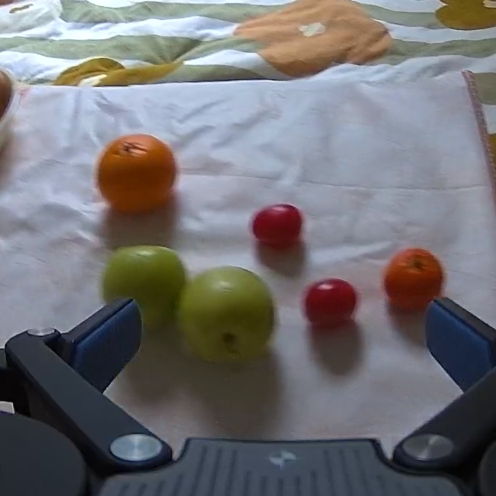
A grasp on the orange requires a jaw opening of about 59 mm.
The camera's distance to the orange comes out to 335 mm.
